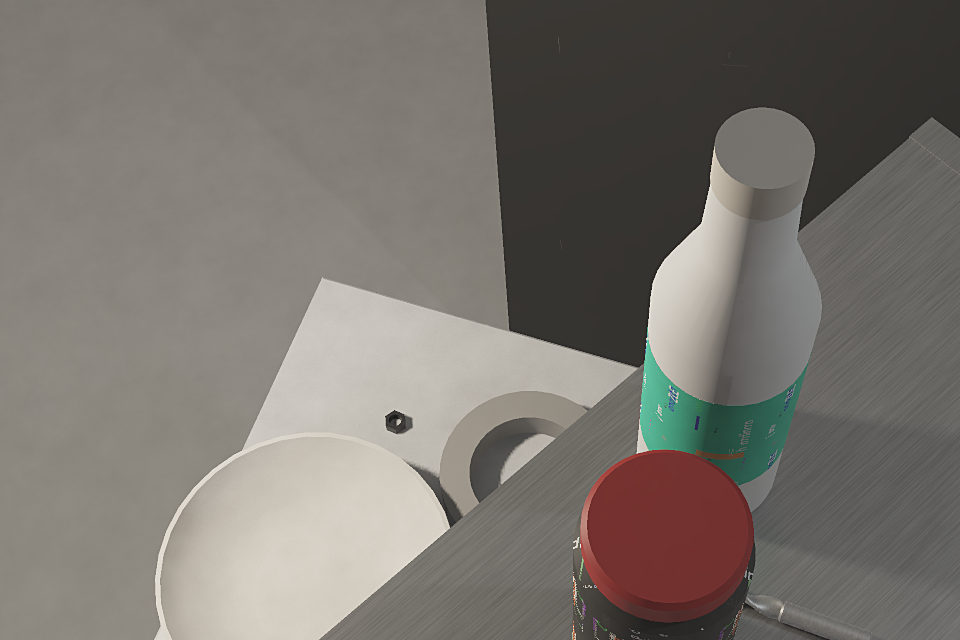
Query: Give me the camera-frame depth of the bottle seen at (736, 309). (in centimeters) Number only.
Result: 51.3
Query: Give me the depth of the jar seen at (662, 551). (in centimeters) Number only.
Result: 49.2
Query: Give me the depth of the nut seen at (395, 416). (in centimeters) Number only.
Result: 103.3
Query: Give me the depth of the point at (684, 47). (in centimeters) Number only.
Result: 131.2
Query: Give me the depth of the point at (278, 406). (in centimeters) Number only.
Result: 104.5
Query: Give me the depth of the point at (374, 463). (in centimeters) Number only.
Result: 98.7
